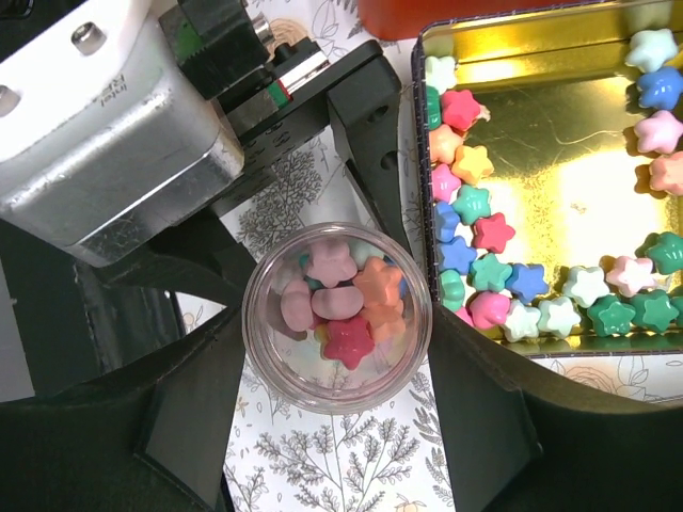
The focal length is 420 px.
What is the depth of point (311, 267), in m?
0.184
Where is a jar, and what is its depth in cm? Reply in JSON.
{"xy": [285, 357], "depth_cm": 16.3}
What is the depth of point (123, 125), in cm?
6.8
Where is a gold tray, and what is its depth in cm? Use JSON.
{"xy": [549, 74], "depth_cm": 24.9}
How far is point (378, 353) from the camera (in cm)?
19.0
